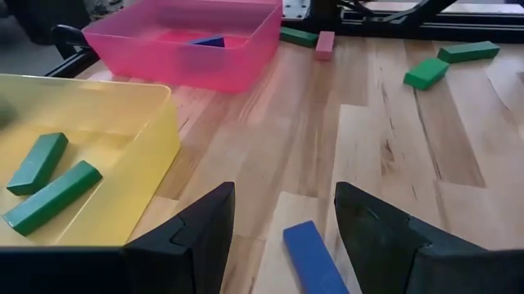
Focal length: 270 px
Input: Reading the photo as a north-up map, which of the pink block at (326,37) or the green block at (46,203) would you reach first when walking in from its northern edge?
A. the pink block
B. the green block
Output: A
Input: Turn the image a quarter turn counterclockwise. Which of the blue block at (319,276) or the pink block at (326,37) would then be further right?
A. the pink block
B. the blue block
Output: B
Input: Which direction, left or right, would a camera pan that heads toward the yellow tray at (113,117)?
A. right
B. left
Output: B
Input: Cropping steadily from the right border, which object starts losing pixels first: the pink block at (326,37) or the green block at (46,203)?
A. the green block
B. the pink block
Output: B
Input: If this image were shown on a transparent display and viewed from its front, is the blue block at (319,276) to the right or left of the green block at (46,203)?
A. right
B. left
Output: A
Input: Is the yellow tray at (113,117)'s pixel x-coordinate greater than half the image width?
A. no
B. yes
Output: A
